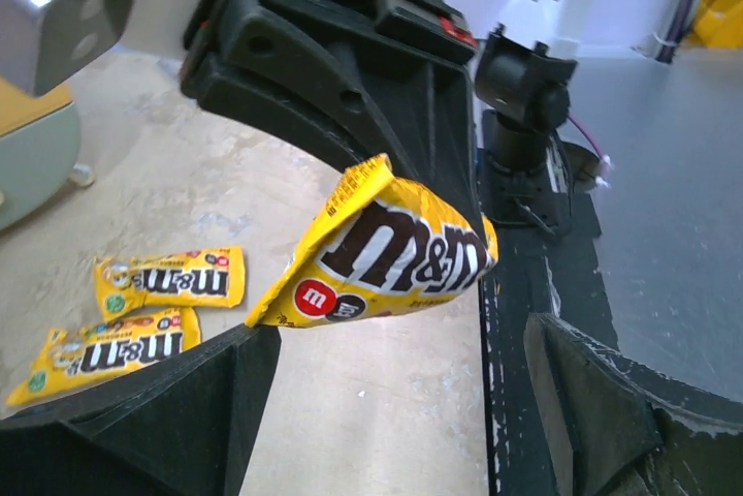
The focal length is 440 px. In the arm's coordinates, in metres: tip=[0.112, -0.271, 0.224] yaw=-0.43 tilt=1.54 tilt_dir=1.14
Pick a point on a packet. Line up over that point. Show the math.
Packet: at (89, 355)
Going straight down, the gripper lands at: (402, 327)
Offset right in the picture ≈ -0.257 m
Offset up in the picture ≈ 0.083 m, after correcting for the viewing angle (in raw pixels, the point is below the landing spot)
Picture right, in the arm's axes = (cos(yaw), sin(yaw)) = (cos(-0.43), sin(-0.43)) = (0.909, -0.417)
Picture up, in the arm's axes = (-sin(yaw), cos(yaw)) = (0.417, 0.909)
Move = offset right · picture right + offset up · picture up = -0.257 · (0.909, -0.417) + 0.083 · (0.417, 0.909) = (-0.199, 0.183) m
Goal = tip + move = (0.112, -0.271) + (-0.199, 0.183) = (-0.087, -0.088) m
Distance to move = √((-0.199)² + 0.183²) = 0.270 m
Lined up already (within 0.02 m)? 0.270 ≥ 0.02, so no
